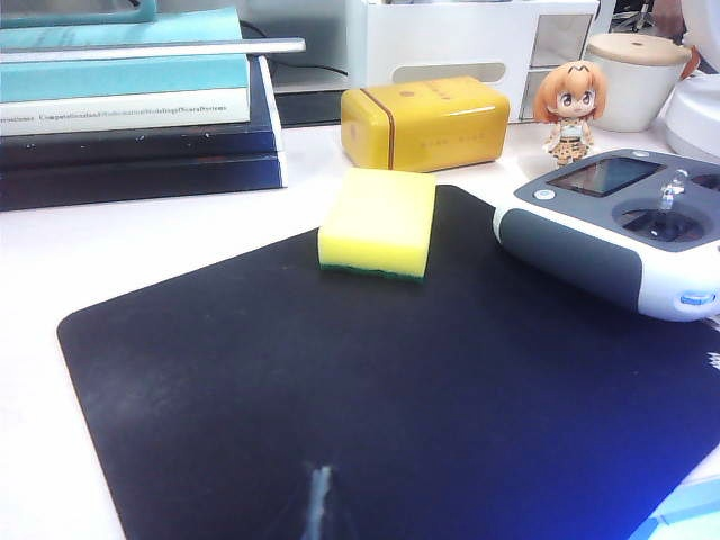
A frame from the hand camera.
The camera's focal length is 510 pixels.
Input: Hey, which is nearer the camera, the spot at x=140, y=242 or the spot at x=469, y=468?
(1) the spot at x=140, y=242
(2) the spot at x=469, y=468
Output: 2
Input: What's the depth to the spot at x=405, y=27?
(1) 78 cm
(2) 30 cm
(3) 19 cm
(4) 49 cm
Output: 4
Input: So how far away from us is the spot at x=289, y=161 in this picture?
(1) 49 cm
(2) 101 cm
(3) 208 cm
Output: 1
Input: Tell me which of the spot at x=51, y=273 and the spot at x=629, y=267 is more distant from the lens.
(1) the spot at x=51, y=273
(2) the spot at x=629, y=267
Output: 1
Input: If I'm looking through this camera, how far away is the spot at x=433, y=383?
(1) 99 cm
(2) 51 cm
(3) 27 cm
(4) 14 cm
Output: 3
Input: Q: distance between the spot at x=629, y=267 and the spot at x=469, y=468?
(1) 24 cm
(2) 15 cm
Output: 2
